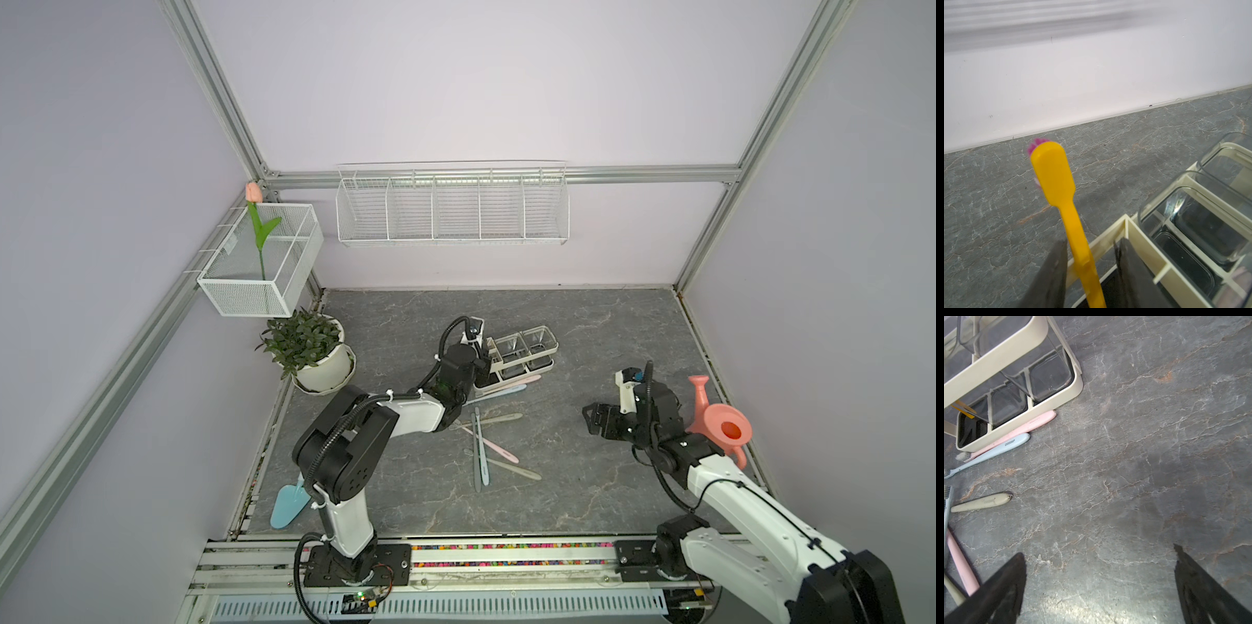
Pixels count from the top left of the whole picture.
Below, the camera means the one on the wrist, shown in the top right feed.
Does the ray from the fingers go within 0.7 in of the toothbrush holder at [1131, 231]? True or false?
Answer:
False
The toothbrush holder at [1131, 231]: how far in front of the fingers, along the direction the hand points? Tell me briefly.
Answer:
0.8 in.
